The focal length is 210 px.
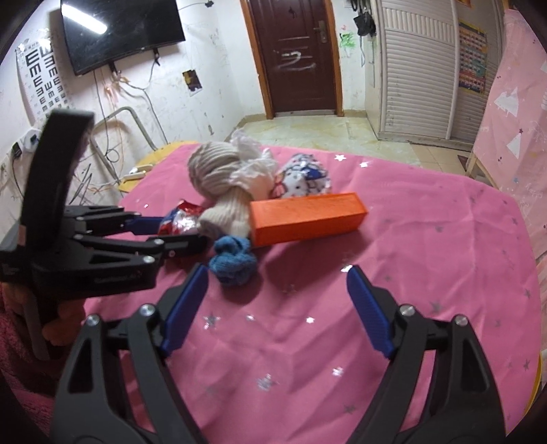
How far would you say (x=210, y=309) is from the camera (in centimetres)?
14.2

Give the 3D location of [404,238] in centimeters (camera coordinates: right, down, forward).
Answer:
(11.0, 2.0, 15.6)

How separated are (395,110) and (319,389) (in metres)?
1.94

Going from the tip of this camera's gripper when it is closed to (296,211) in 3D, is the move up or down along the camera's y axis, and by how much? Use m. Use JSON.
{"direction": "up", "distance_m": 0.039}

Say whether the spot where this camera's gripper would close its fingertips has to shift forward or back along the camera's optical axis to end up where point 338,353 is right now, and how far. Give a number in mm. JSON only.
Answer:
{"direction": "back", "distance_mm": 21}

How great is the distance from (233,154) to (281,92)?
238.2cm

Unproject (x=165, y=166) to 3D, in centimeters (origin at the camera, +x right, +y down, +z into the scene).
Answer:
(-19.0, -8.3, 31.9)

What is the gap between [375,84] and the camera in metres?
1.43

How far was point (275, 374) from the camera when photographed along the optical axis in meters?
0.10

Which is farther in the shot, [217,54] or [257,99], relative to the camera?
[257,99]

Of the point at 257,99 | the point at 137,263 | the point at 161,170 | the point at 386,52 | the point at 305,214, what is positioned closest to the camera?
the point at 137,263

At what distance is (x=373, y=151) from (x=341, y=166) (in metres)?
1.59

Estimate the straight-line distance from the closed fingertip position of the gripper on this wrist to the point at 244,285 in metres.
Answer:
0.04

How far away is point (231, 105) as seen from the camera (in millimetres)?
2062

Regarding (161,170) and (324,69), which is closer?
(161,170)

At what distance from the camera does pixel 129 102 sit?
836 mm

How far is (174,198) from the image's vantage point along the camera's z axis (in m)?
0.25

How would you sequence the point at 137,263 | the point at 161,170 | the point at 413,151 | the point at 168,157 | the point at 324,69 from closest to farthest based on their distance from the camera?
the point at 137,263 → the point at 161,170 → the point at 168,157 → the point at 413,151 → the point at 324,69

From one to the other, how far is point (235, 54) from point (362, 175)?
2414 millimetres

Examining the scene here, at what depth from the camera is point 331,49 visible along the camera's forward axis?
64.01 inches

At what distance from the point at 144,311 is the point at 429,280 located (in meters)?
0.18

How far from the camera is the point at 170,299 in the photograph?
2.98 inches

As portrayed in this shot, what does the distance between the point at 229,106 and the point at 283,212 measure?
228.3cm

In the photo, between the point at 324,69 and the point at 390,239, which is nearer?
the point at 390,239

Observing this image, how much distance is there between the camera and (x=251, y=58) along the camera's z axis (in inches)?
72.09

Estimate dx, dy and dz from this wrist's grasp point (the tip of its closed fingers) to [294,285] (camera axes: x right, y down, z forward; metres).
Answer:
(0.012, 0.015, 0.019)

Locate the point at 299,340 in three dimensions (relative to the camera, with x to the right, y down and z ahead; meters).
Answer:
(0.015, 0.081, 0.119)
